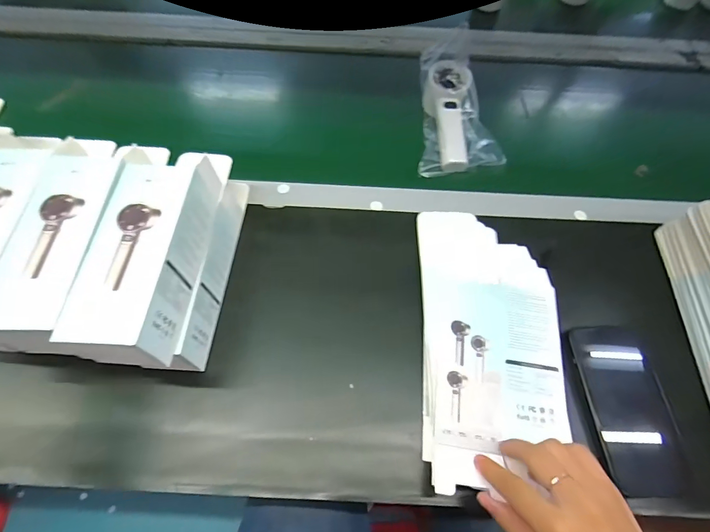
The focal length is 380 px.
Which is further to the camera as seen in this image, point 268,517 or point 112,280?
point 268,517

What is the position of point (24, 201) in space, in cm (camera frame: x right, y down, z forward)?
(-27.3, -5.3, 31.3)

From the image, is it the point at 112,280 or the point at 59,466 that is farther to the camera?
the point at 59,466

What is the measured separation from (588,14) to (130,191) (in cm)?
115.3

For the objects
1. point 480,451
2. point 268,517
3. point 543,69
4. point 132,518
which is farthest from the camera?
point 543,69

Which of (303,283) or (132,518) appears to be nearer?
(303,283)

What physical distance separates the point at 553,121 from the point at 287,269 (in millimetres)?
1185

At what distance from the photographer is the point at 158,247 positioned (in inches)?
11.58

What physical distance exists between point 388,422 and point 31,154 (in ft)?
1.347

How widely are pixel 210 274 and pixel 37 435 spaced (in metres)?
0.204

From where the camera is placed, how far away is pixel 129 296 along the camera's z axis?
0.895 ft

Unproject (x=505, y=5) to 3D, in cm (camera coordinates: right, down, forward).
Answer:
(42.4, -73.4, 106.7)

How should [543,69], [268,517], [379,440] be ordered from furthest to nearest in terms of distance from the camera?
[543,69] > [268,517] > [379,440]

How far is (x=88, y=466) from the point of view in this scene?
1.151ft

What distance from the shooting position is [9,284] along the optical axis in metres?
0.274

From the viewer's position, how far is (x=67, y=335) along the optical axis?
26.1 centimetres

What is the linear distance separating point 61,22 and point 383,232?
0.733m

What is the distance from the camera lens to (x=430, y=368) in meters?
0.364

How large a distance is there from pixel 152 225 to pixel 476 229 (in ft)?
1.085

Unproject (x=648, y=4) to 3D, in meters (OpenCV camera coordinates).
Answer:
(0.647, -0.578, 0.835)

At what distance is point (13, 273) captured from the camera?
0.912 feet

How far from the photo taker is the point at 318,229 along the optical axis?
0.453 m

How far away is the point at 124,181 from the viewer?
32.4 centimetres
